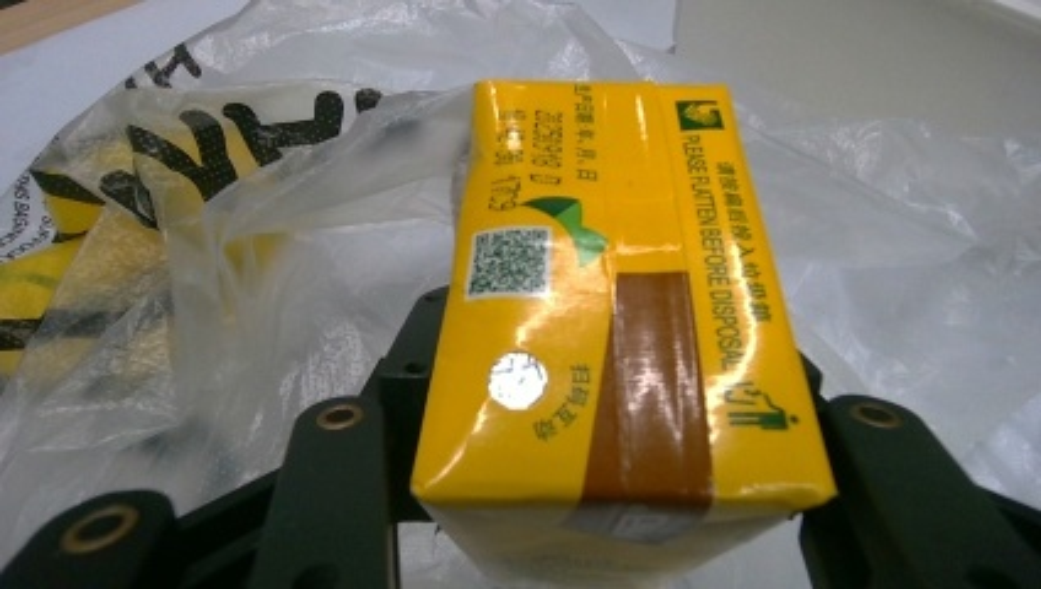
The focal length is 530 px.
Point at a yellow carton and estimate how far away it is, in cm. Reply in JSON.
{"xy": [622, 447], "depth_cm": 6.2}
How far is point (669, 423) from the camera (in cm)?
6.4
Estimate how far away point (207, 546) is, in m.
0.067
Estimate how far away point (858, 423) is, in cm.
7.1
